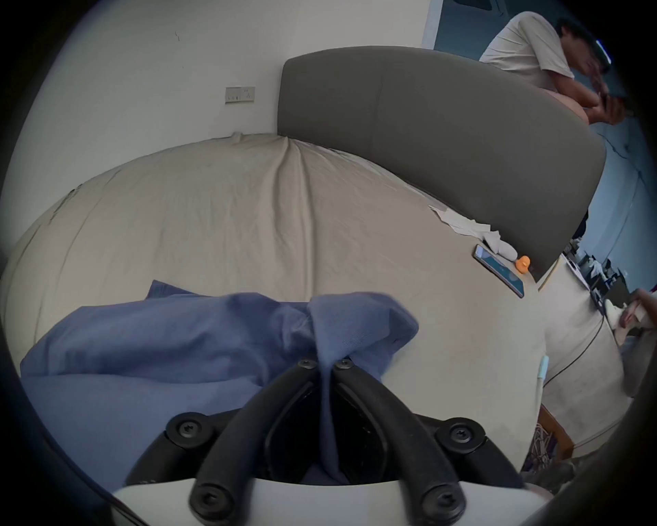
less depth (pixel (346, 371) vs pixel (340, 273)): pixel (346, 371)
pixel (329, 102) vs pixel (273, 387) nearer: pixel (273, 387)
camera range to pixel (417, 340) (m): 0.174
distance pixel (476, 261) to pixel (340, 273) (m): 0.278
